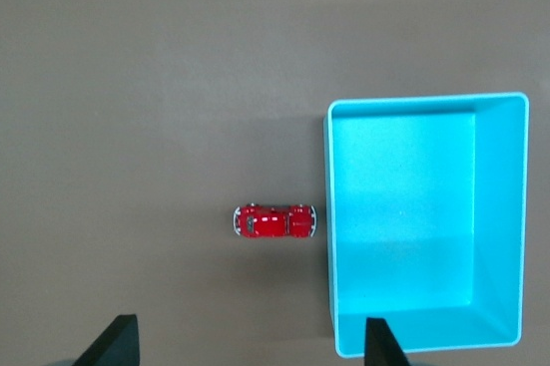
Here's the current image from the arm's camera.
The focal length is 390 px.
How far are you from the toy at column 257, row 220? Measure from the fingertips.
14.2 inches.

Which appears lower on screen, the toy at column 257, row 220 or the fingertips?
The fingertips.

